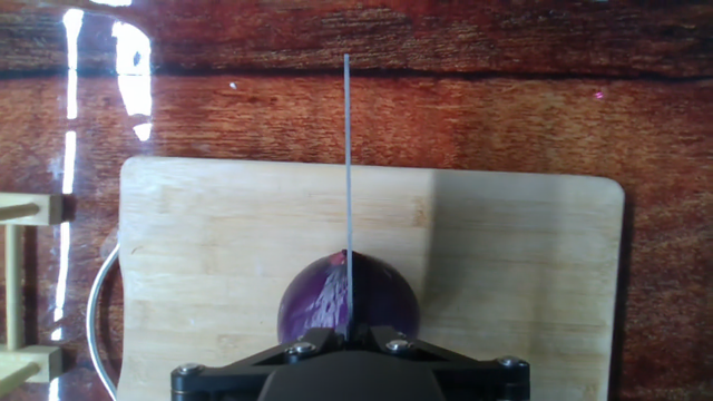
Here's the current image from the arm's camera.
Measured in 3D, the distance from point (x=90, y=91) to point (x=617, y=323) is 15.9 in.
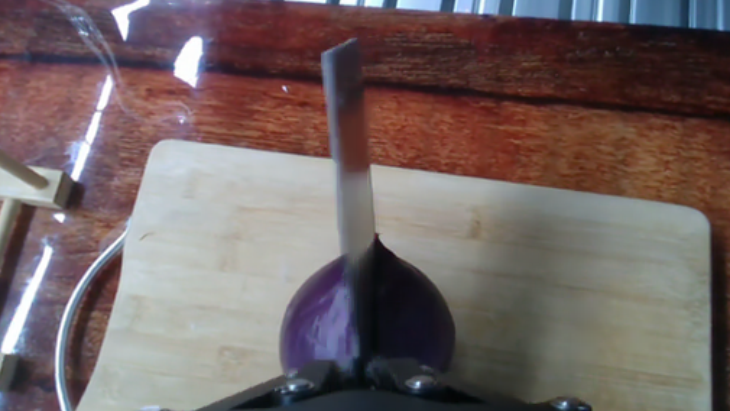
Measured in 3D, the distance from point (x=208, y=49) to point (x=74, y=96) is 3.7 in.
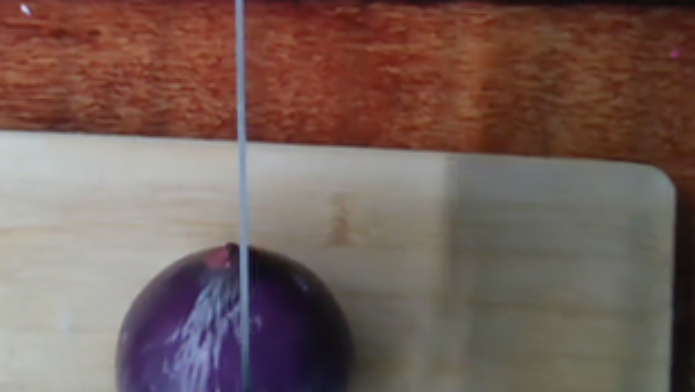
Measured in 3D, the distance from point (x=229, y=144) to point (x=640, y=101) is 6.7 in.
